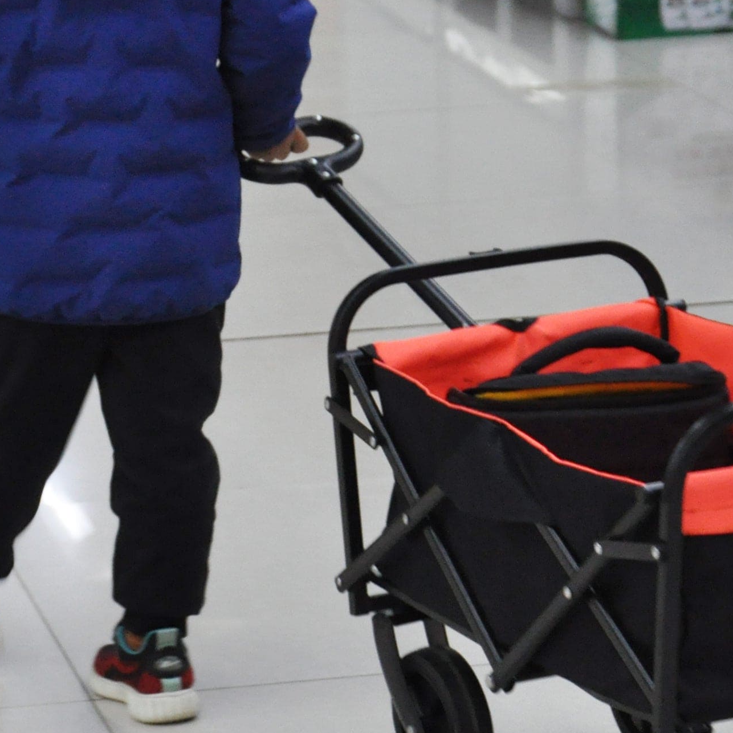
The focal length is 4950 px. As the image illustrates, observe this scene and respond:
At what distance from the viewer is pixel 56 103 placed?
6300mm

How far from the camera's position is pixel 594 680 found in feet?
18.1

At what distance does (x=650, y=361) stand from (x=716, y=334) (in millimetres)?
170

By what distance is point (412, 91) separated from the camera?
13.6m

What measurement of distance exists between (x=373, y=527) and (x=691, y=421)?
2.24m

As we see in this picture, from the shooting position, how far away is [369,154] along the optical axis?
40.9 ft

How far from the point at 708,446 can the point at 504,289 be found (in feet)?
14.8

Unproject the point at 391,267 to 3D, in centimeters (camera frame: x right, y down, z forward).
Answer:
(3, -13, 632)

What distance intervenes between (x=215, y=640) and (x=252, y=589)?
13.7 inches

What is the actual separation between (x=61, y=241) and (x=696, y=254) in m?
4.60

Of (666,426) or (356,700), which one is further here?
(356,700)

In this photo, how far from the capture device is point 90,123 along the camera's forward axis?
249 inches

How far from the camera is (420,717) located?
6.35 m

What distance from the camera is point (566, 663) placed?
220 inches

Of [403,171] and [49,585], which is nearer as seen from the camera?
[49,585]

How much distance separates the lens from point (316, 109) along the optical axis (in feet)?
43.5

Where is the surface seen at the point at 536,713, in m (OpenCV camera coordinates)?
(0.23, 0.48, 6.82)

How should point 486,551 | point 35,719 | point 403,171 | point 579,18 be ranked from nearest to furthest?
point 486,551 → point 35,719 → point 403,171 → point 579,18

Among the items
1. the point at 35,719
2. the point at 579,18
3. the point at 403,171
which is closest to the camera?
the point at 35,719

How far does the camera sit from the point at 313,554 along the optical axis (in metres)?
7.91

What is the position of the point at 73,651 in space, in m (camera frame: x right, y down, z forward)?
(-0.43, 0.42, 7.27)

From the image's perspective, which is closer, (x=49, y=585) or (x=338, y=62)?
(x=49, y=585)

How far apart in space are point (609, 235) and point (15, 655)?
402 cm
